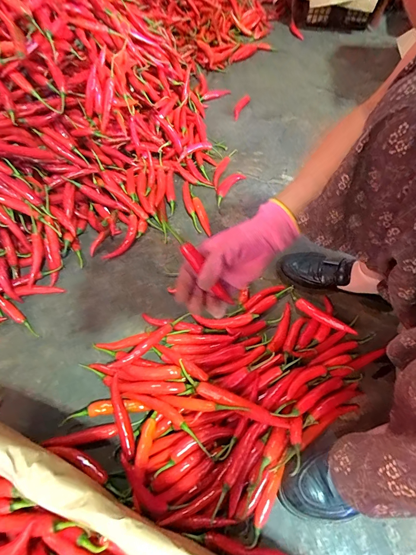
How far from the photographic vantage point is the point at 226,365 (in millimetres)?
534

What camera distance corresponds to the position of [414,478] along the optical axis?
0.560 feet

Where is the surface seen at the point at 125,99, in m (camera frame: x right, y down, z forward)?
(-0.194, -0.418, 0.729)

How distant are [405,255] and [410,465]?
0.17 m

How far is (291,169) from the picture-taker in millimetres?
851

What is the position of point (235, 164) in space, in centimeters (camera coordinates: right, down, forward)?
(7.5, -30.6, 83.8)

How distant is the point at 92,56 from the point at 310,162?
576 millimetres

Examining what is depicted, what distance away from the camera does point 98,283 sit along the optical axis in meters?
0.65

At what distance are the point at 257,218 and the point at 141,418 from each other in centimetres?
37.6

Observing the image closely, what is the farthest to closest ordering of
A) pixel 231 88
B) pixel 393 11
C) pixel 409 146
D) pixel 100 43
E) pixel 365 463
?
pixel 393 11, pixel 231 88, pixel 100 43, pixel 409 146, pixel 365 463

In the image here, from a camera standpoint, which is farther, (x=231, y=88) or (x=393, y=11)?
(x=393, y=11)

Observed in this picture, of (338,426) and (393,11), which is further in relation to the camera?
(393,11)

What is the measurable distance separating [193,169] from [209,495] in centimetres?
70.8

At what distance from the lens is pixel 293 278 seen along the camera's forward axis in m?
0.64

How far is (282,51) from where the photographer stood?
1.20 m

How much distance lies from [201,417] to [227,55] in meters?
1.22

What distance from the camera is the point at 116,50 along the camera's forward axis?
28.75 inches

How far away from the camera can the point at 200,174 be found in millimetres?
823

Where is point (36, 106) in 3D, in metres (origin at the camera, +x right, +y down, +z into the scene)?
(-0.340, -0.340, 0.616)

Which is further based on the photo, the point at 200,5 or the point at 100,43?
the point at 200,5

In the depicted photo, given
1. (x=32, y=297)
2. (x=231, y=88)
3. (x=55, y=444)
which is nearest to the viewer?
(x=55, y=444)

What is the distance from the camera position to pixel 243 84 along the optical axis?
1.06 m

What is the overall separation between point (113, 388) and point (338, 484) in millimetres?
383
